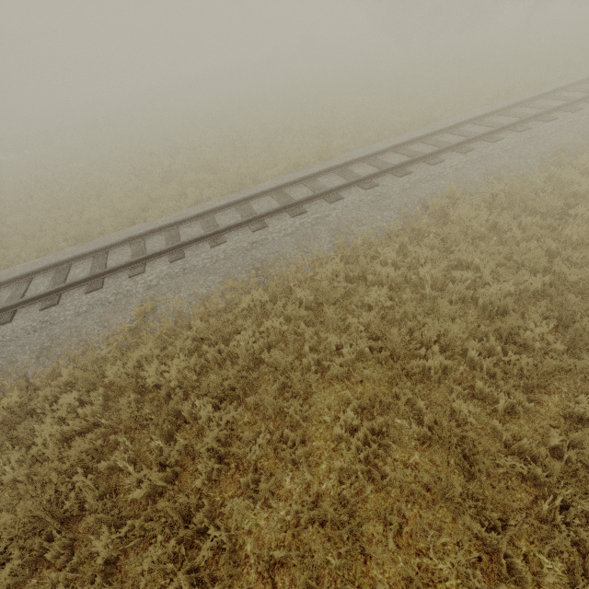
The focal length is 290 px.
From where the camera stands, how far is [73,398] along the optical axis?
5.48 meters

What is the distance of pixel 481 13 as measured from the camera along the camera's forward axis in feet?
89.0

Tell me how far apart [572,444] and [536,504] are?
0.93m

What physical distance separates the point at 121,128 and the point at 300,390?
107 ft

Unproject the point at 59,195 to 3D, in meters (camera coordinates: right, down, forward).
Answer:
(-12.44, -5.23, 15.58)

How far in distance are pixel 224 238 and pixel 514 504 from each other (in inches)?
300

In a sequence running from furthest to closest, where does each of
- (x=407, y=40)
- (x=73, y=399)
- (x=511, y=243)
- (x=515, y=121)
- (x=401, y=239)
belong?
(x=407, y=40)
(x=515, y=121)
(x=401, y=239)
(x=511, y=243)
(x=73, y=399)

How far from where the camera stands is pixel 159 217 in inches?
444

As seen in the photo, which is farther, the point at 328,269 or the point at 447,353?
the point at 328,269

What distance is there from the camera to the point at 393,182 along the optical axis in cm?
898

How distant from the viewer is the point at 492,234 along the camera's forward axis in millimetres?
7211

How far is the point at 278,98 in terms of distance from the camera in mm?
24875

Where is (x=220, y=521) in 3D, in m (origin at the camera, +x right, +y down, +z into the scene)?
(-1.00, 3.07, 3.99)

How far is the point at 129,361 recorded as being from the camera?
5.93 metres

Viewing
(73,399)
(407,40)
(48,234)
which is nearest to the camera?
(73,399)

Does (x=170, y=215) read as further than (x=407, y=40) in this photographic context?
No

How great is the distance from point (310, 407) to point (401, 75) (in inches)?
1123

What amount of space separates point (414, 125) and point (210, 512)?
49.1ft

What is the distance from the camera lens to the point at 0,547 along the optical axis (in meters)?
4.11

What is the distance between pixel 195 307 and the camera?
269 inches

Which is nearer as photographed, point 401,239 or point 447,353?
point 447,353
